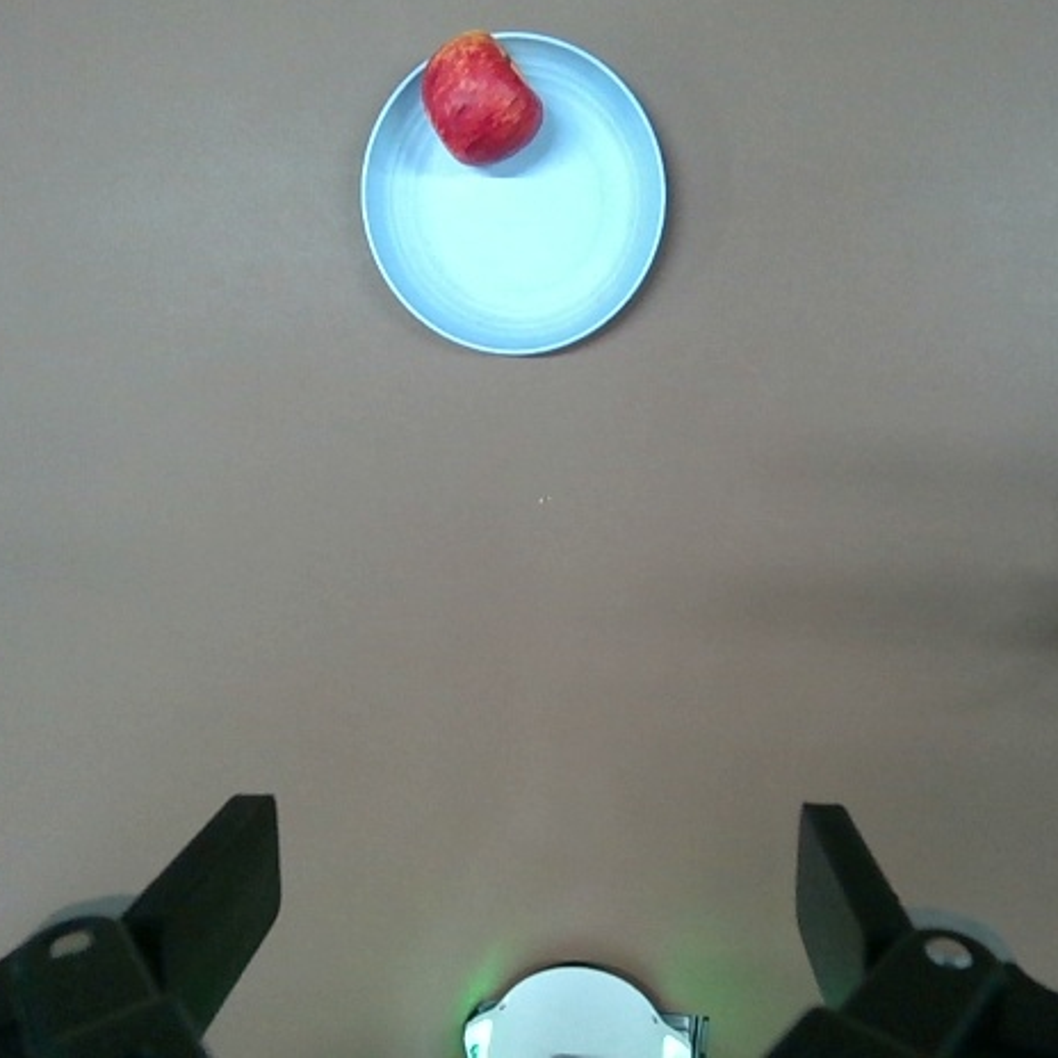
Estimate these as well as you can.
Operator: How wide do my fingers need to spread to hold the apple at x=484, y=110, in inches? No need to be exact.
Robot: roughly 2 inches
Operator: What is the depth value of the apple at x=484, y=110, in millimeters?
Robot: roughly 516 millimeters
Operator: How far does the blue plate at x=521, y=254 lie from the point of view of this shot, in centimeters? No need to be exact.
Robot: roughly 59 centimeters
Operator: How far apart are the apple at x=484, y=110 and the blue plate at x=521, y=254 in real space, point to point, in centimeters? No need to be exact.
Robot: roughly 10 centimeters
